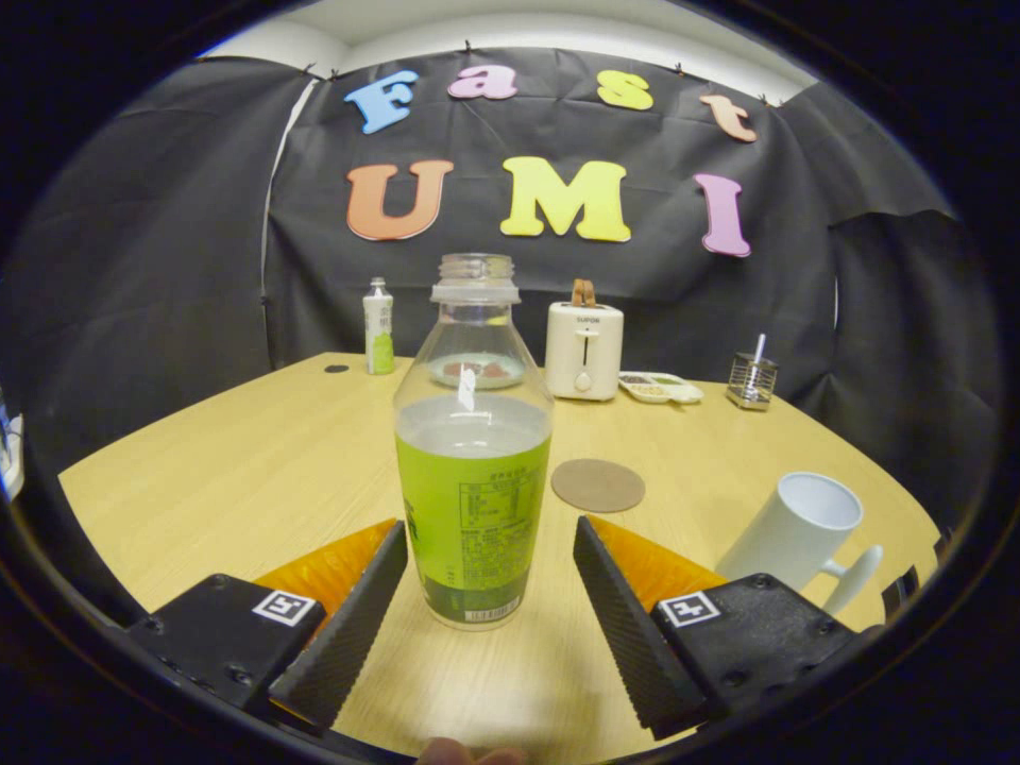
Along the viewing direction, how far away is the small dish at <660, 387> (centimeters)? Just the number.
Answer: 56.0
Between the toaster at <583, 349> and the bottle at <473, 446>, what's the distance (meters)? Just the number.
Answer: 0.413
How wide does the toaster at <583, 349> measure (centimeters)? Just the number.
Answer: 11.5
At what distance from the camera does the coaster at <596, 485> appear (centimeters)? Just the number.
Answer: 28.9
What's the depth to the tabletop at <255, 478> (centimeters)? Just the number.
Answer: 26.0
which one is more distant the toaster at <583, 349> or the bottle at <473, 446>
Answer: toaster
